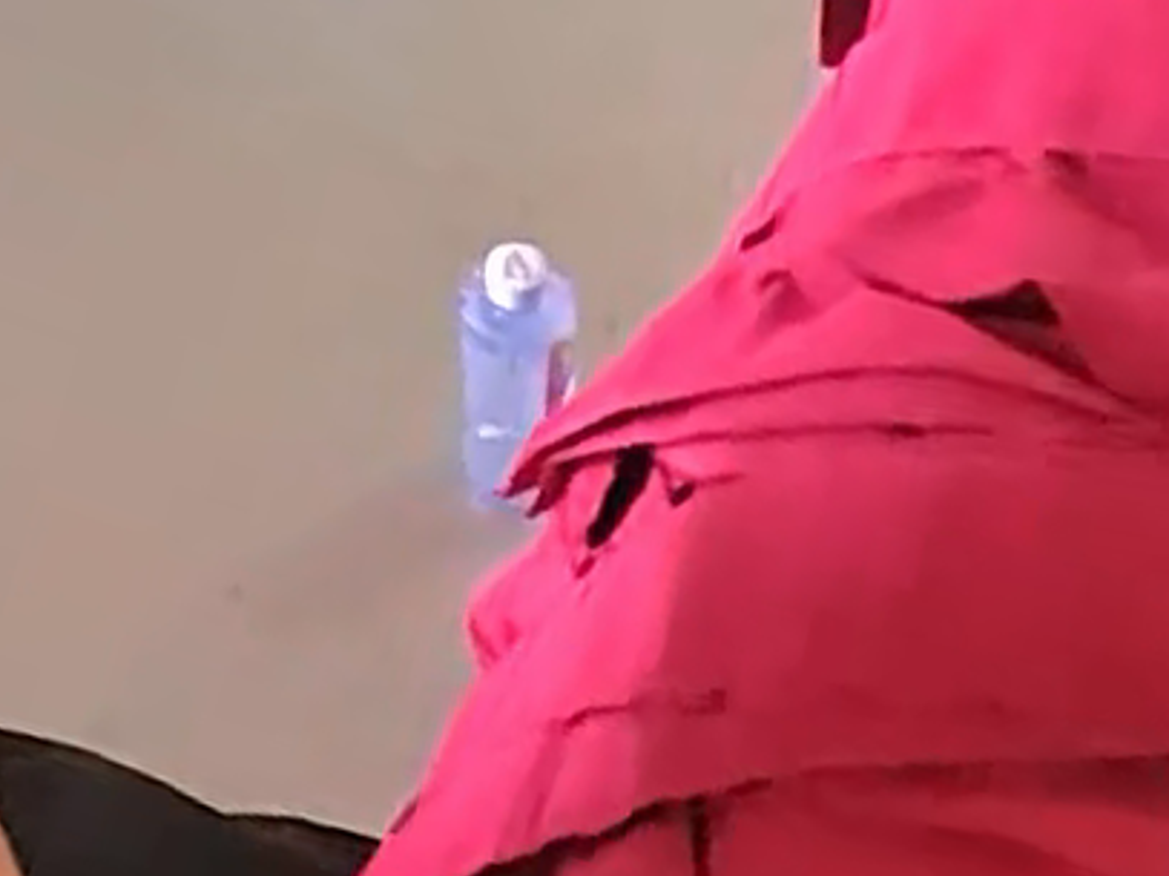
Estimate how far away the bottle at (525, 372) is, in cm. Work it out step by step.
Opposite edges: (505, 242), (503, 494)
Physical size ≈ 14.2 cm
Size in pixels = sqrt((505 - 503)^2 + (494 - 242)^2) = 252 px
Focal length ≈ 1980 px
Depth = focal length * physical size / size in pixels = 1980 * 14.2 / 252 = 111.6 cm
